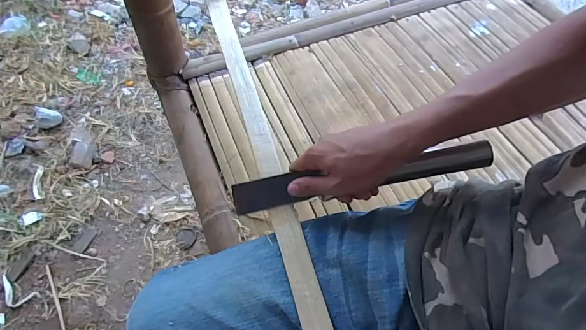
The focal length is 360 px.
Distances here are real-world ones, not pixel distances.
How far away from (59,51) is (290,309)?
170.6cm

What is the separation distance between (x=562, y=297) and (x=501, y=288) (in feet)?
0.125

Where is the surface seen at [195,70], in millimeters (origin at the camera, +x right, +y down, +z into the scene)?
(-173, -167, 636)

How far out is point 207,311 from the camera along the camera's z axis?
1.168 ft

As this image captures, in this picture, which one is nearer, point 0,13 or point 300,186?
point 300,186

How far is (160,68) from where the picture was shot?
0.620 meters

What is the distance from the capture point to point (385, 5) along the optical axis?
0.736 m

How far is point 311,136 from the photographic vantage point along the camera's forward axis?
0.565 meters

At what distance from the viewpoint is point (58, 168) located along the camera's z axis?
1276 mm

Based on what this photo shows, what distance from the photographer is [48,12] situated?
1696 mm

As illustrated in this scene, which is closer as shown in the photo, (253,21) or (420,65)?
(420,65)

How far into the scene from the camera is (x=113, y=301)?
1.074 m

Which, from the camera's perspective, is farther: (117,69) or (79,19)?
(79,19)

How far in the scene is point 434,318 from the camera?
289 millimetres

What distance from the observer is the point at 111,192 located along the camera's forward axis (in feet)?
4.095

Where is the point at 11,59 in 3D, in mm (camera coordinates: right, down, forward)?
(-1198, -449, 1536)

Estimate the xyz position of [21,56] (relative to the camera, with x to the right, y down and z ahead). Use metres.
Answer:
(-1.158, -0.464, 1.542)

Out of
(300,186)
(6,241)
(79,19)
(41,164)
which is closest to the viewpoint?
(300,186)

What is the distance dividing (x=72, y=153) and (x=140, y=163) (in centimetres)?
24.8

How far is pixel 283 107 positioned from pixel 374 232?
301 mm

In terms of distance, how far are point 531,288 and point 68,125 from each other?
5.047ft

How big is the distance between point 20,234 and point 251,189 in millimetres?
1155

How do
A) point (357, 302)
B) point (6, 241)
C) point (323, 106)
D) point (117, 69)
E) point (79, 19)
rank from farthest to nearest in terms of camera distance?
point (79, 19)
point (117, 69)
point (6, 241)
point (323, 106)
point (357, 302)
